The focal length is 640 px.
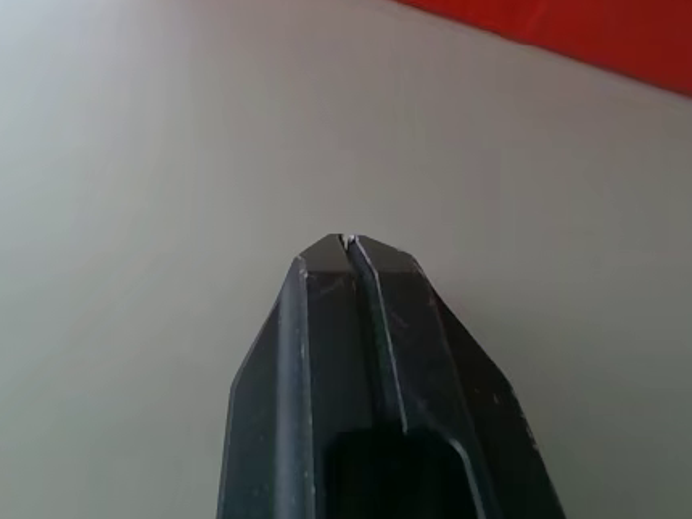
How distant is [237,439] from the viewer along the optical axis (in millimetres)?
62

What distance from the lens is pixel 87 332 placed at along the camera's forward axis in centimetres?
9.9

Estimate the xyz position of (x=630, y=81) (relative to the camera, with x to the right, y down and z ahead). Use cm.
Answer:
(7.2, -4.5, 16.3)

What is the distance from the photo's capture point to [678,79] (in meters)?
0.156

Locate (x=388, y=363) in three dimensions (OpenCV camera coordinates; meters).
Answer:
(0.004, 0.010, 0.064)

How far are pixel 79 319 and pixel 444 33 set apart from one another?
0.404 ft

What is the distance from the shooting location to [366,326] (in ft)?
0.224

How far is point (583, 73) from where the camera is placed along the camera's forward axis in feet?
0.538

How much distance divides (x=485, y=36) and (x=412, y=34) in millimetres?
20

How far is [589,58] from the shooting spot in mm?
164

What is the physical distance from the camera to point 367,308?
0.071m

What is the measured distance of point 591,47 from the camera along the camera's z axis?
161 millimetres

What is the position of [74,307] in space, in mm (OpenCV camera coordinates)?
(-45, 8, 102)

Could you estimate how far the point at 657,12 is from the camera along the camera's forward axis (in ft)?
0.482

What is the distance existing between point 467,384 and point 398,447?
0.011 metres
